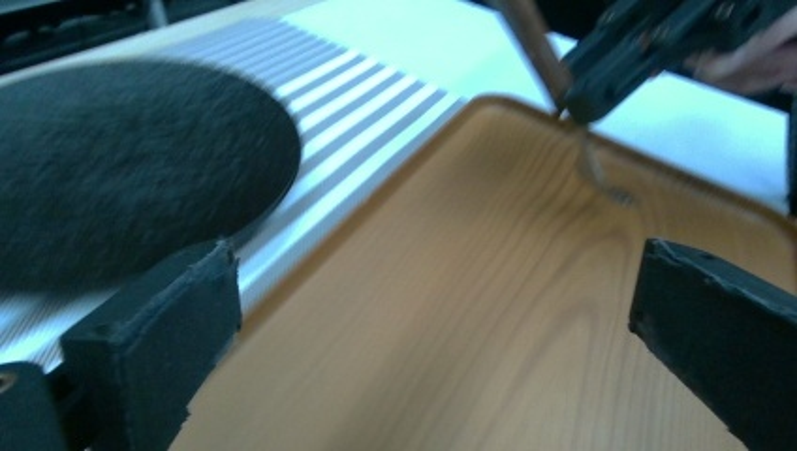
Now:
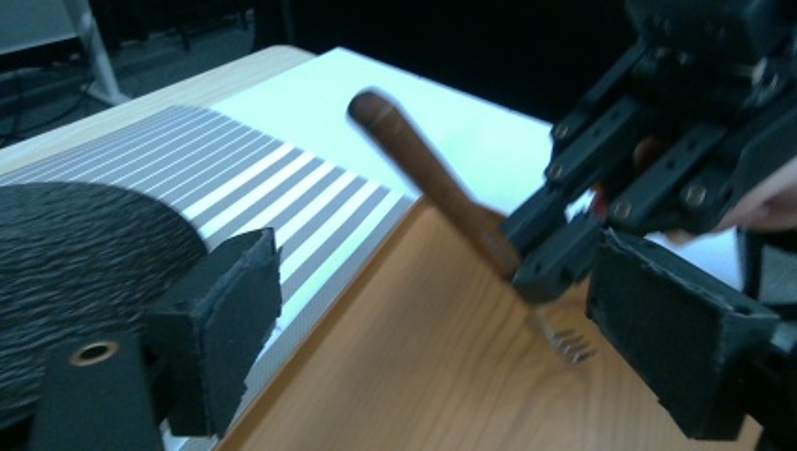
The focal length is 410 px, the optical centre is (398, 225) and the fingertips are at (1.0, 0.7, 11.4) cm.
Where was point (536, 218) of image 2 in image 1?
[589, 51]
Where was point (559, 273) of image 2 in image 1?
[604, 88]
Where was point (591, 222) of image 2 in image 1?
[634, 45]
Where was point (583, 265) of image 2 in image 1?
[623, 83]
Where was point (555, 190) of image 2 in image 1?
[606, 29]
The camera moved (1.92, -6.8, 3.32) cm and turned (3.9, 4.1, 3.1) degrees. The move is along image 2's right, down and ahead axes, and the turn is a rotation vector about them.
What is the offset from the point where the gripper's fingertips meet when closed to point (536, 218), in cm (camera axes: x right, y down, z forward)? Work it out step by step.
Same point in image 1: (589, 51)
Lens distortion: small
Corrected for the turn = (589, 51) rotated by (-3.9, -4.1, -3.1) degrees = (542, 79)
Parallax in y = 79 - 218 = -139 px
Pixels from centre = 79 - 225 = -146 px
Depth = (focal length * move down - pixels from centre * move ahead) / parallax = (410 * (-6.8) - (-146) * 3.32) / (-139) = (-2788 - (-484.72)) / (-139) = -2303.28 / (-139) = 16.6 cm
Right of the camera = (x - centre x) * depth / focal length = (536 - 398) * 16.6 / 410 = 5.6 cm
Down from the camera = (y - centre y) * depth / focal length = (218 - 225) * 16.6 / 410 = -0.3 cm
From the fingertips = (right, down, depth) - fingertips = (5.6, -0.3, 16.6) - (1.0, 0.7, 11.4) = (4.6, -1.0, 5.2) cm
Between the fingers? no
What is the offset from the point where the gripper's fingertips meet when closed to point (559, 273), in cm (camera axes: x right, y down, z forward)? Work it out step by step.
Same point in image 1: (604, 88)
Lens distortion: small
Corrected for the turn = (604, 88) rotated by (-3.9, -4.1, -3.1) degrees = (558, 113)
Parallax in y = 113 - 273 = -160 px
Pixels from centre = 113 - 225 = -112 px
Depth = (focal length * move down - pixels from centre * move ahead) / parallax = (410 * (-6.8) - (-112) * 3.32) / (-160) = (-2788 - (-371.84)) / (-160) = -2416.16 / (-160) = 15.1 cm
Right of the camera = (x - centre x) * depth / focal length = (559 - 398) * 15.1 / 410 = 5.9 cm
Down from the camera = (y - centre y) * depth / focal length = (273 - 225) * 15.1 / 410 = 1.8 cm
From the fingertips = (right, down, depth) - fingertips = (5.9, 1.8, 15.1) - (1.0, 0.7, 11.4) = (4.9, 1.1, 3.7) cm
Between the fingers? no
